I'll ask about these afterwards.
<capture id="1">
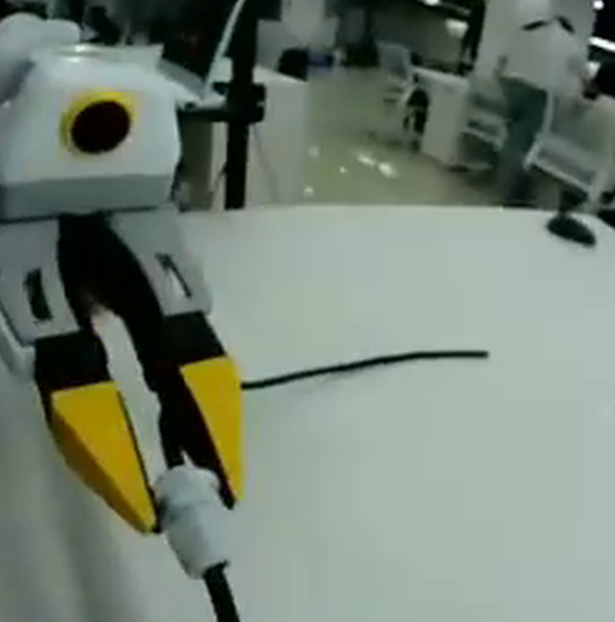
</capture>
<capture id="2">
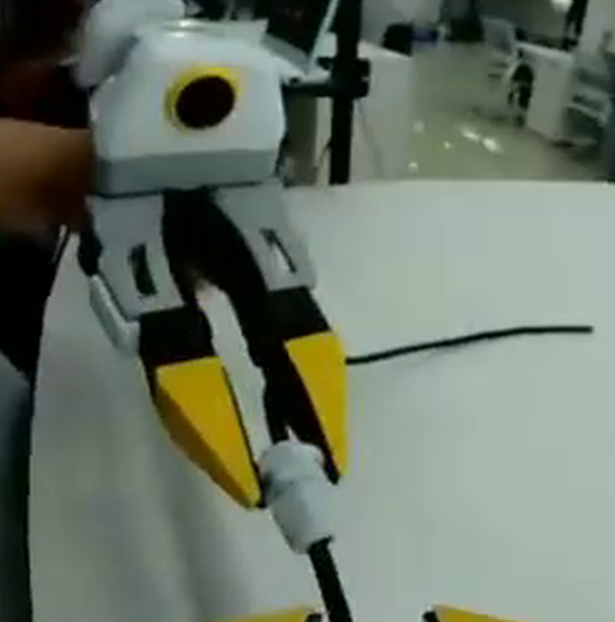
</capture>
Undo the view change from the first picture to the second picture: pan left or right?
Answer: right
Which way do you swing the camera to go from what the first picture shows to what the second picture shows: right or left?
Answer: left
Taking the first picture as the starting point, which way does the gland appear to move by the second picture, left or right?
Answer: right
